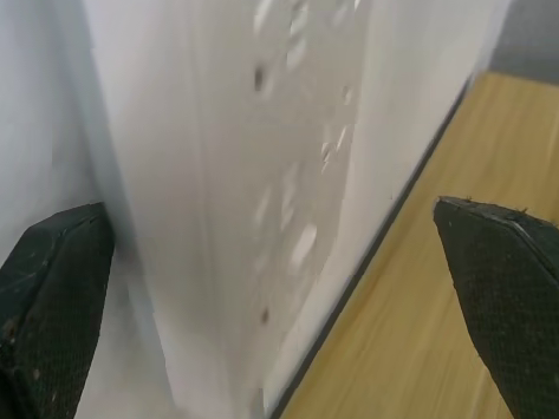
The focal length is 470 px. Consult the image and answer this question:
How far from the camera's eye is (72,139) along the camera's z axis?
0.080m

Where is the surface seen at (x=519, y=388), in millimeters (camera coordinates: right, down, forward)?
(37, 28, 78)

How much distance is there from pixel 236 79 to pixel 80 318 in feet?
0.159

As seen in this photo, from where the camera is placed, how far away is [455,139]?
0.503 metres

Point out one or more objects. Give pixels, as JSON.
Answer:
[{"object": "strip", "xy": [252, 135]}]

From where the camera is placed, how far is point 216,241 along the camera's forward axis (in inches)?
3.82

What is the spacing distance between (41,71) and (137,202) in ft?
0.090

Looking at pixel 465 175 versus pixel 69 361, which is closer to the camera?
pixel 69 361

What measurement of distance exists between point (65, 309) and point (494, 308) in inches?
2.78

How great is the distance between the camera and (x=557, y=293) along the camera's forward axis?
6.9 cm

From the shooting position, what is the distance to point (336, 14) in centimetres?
11.1

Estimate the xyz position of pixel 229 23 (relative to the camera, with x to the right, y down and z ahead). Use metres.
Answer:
(-0.008, -0.031, 0.076)

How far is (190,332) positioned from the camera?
107mm

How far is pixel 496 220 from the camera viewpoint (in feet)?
0.273

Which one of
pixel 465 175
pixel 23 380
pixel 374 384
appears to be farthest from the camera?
pixel 465 175

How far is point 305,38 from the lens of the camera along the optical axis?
9.8 cm

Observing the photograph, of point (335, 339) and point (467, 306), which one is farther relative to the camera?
point (335, 339)
